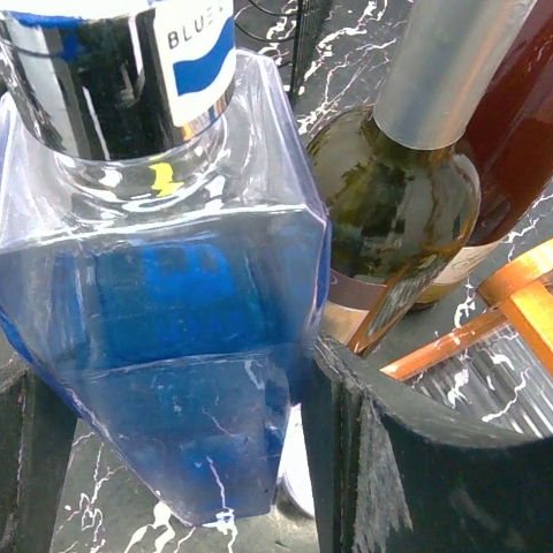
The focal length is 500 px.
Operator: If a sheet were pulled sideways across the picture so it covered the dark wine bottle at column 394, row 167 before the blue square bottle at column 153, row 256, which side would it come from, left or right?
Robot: right
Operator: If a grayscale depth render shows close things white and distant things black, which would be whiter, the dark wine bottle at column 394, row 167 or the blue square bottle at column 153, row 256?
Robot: the blue square bottle
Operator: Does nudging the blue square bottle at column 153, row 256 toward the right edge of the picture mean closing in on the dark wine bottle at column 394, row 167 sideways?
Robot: yes
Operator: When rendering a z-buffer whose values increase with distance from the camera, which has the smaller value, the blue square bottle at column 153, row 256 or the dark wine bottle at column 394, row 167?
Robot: the blue square bottle
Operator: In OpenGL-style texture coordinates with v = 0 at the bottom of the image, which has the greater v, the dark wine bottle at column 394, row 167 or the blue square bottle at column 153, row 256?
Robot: the dark wine bottle
